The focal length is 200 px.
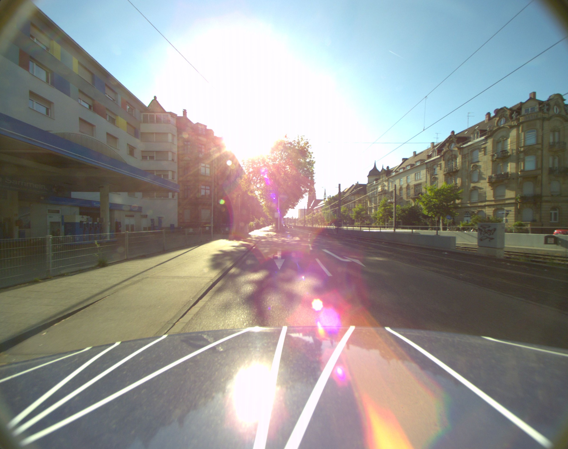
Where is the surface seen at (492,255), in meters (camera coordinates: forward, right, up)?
(7.85, 8.15, -1.12)

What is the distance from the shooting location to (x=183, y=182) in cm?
3084

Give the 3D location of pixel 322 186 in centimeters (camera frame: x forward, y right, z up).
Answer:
(2760, 511, 550)

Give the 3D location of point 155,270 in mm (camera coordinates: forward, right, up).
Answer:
(6616, -4305, -1463)

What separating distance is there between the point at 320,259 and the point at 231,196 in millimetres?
25421

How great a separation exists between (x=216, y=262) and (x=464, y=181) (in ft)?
158

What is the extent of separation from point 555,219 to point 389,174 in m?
38.2

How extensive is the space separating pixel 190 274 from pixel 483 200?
46.8 m

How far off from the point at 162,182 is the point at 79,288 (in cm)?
1257

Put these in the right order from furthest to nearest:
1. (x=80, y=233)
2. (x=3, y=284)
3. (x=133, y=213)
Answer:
(x=133, y=213) > (x=80, y=233) > (x=3, y=284)

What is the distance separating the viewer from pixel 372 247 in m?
12.8

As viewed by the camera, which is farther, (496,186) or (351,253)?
(496,186)

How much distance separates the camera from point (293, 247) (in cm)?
1368

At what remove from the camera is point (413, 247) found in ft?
39.0

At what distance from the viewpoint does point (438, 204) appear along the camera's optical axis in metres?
30.8

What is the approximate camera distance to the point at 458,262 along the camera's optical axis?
7.96 metres

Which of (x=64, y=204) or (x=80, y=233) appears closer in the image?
(x=80, y=233)

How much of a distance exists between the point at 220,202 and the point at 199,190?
3.60m

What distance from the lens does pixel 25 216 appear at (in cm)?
1590

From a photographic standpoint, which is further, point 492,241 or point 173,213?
point 173,213

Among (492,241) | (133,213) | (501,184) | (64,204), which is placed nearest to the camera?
(492,241)

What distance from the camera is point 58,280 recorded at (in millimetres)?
5126

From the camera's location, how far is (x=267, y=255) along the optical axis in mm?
10947
